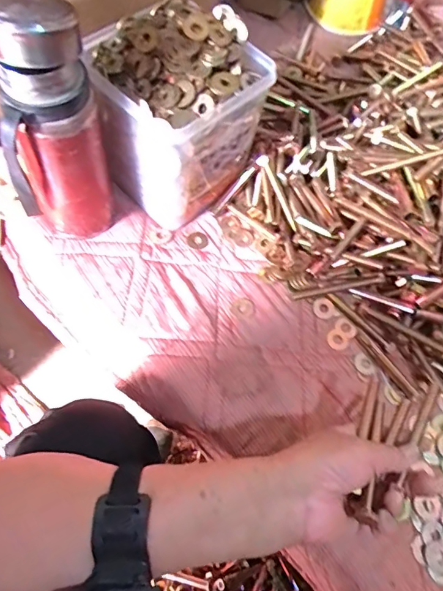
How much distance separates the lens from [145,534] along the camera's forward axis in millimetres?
279

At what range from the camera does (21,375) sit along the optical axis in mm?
868

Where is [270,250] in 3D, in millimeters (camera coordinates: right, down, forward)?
(56, -52, 494)

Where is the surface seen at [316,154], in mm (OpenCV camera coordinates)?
(115, -171, 522)

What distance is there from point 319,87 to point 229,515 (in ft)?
1.89

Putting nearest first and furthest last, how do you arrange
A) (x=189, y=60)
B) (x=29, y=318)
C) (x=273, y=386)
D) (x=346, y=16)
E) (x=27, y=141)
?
(x=27, y=141)
(x=189, y=60)
(x=273, y=386)
(x=346, y=16)
(x=29, y=318)

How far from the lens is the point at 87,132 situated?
372 millimetres

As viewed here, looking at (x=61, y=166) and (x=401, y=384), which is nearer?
(x=61, y=166)

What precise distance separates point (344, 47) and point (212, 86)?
39.2 cm

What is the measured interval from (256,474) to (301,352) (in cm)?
18.4

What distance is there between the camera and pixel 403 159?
468 mm

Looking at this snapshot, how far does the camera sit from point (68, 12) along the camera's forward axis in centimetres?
30.2

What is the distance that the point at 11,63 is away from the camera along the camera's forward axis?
31.2 centimetres

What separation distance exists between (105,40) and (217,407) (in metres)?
0.37

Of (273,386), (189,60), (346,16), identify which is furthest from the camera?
(346,16)

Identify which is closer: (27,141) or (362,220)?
(27,141)

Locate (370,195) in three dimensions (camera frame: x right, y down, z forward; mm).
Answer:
(164, -110, 473)

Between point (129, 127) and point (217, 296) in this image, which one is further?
point (217, 296)

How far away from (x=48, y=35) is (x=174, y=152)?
0.440 ft

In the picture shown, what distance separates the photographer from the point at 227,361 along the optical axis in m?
0.45

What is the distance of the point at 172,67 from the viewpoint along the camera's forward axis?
0.40m

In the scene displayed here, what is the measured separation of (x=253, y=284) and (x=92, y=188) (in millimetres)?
200

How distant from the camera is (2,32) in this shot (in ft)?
0.97
